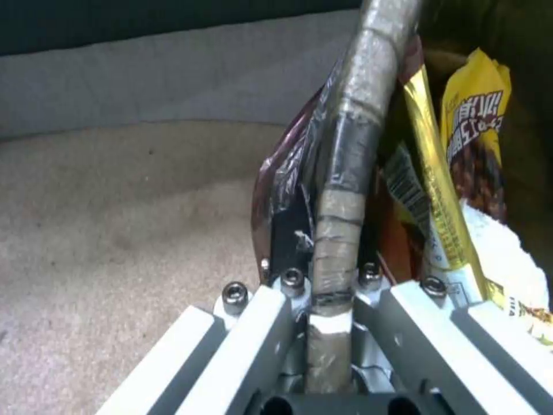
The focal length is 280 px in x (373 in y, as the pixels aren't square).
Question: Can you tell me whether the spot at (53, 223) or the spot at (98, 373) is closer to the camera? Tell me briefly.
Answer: The spot at (98, 373) is closer.

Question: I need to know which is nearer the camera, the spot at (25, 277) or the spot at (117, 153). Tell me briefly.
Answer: the spot at (25, 277)

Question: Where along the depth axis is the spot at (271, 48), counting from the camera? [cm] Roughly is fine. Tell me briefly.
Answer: Its depth is about 39 centimeters.

